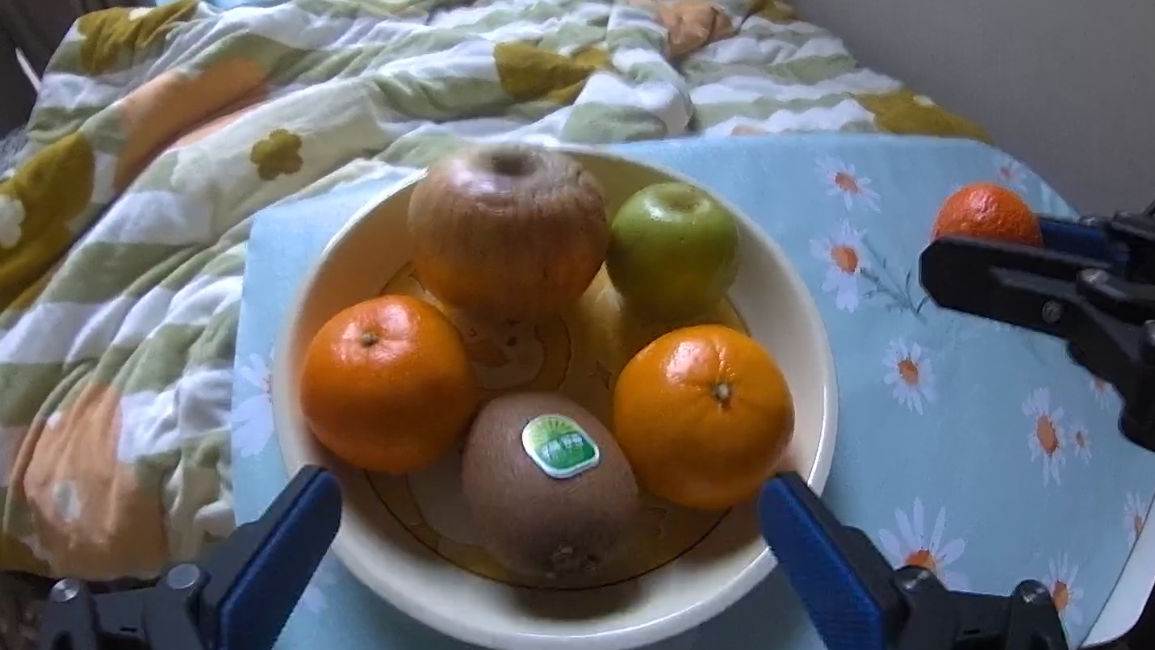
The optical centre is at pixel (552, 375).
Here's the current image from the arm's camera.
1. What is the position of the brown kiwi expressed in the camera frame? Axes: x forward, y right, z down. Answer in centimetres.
(12.1, -0.1, 5.1)
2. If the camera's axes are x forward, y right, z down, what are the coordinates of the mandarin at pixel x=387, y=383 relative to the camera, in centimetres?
(13.3, -4.6, 1.5)
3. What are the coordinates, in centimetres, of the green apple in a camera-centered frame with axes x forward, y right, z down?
(16.7, 4.2, -3.0)
